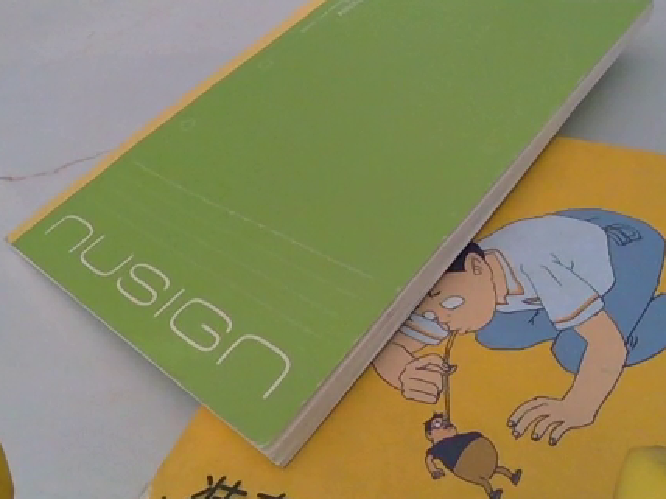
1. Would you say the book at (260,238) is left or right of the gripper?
Left, judging by the image.
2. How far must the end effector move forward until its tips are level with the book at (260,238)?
Roughly 10.5 cm.
